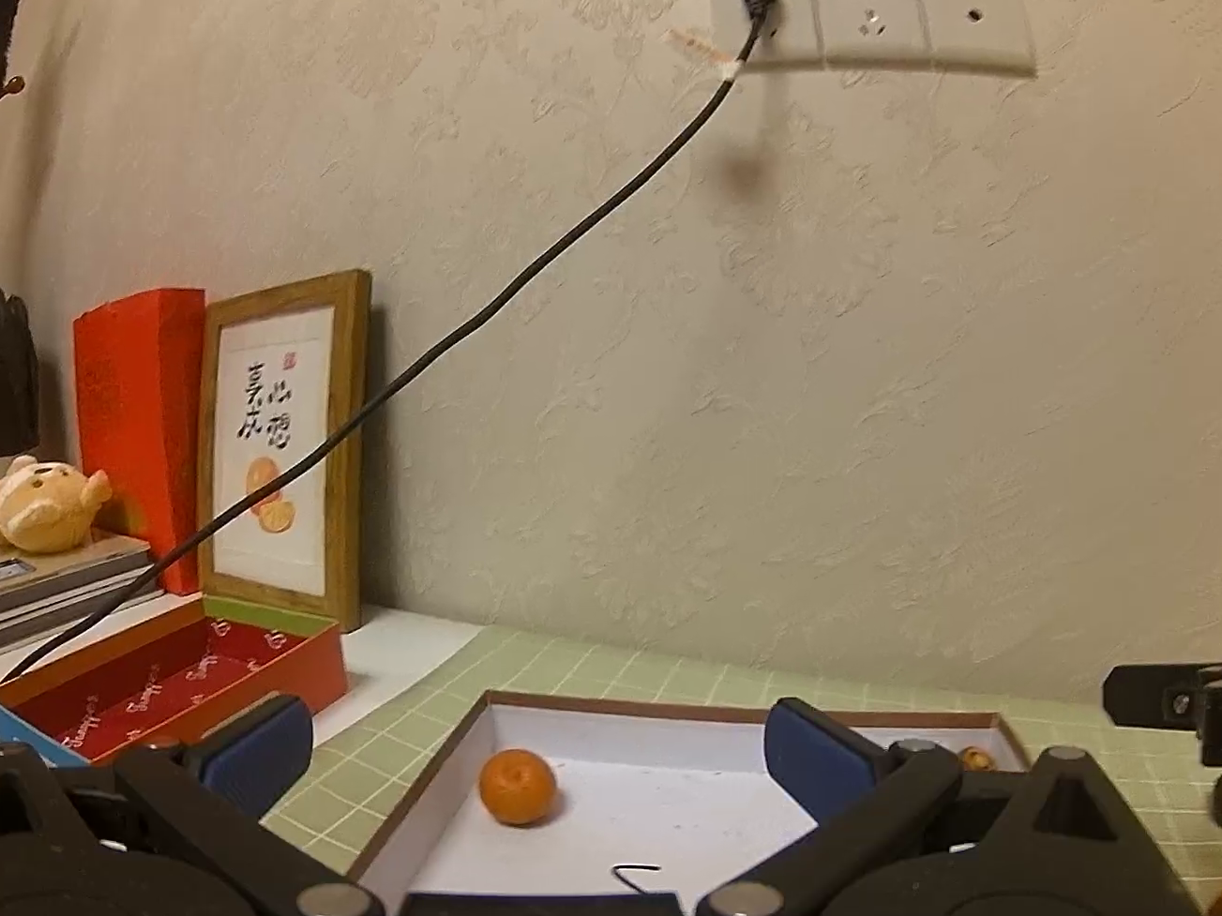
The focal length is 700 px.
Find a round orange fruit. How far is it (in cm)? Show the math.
Position in the image: (520, 787)
Edges: (478, 787), (556, 787)
Span in the image = 556 - 478 = 78 px
True span ~ 4.3 cm
Distance = focal length * true span / span in the image = 700 * 4.3 / 78 = 38.6 cm
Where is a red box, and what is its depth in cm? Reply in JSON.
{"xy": [139, 347], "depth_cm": 72.1}
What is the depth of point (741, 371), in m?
0.53
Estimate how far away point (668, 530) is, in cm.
58.9
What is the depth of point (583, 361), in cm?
58.8
